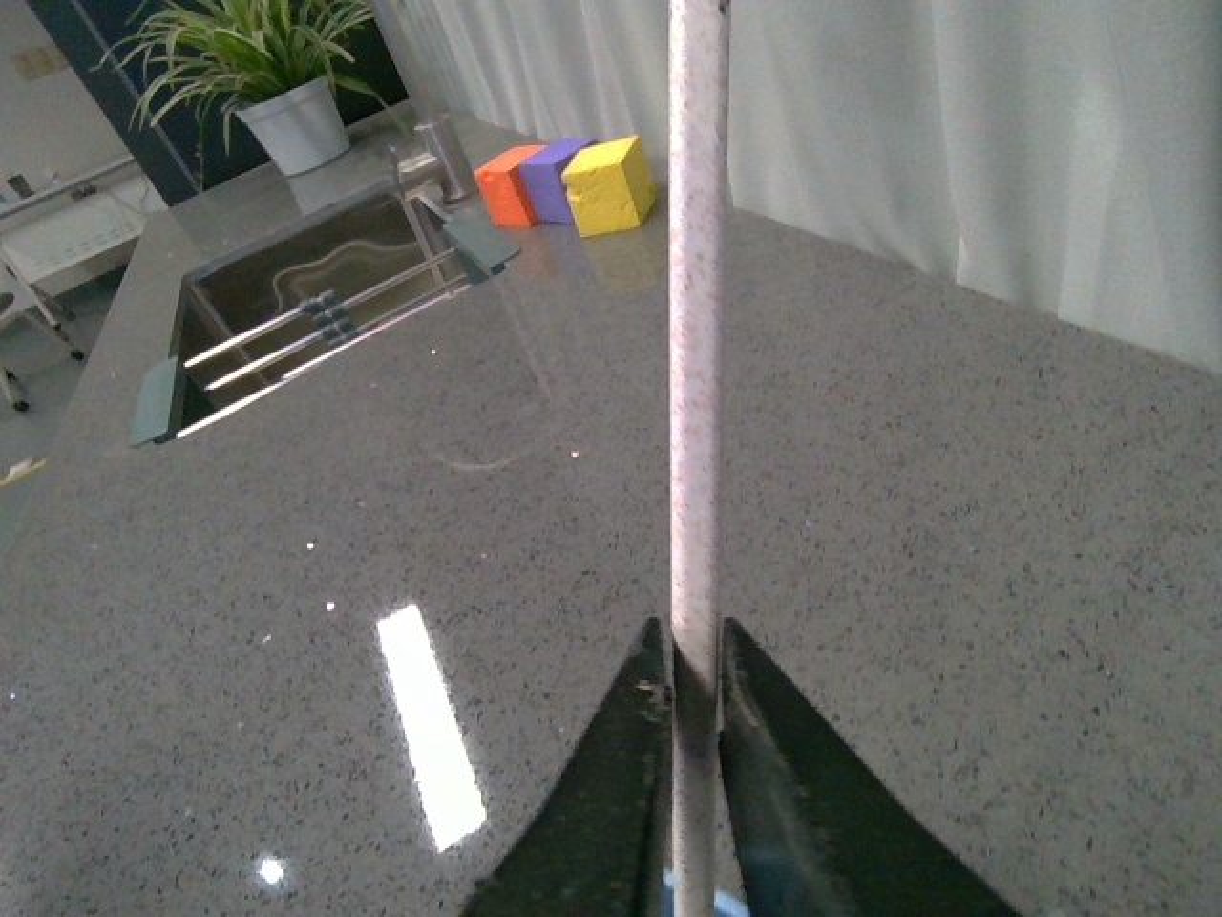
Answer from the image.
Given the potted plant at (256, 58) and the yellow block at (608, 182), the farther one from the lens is the potted plant.
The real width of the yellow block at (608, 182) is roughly 7.4 cm.
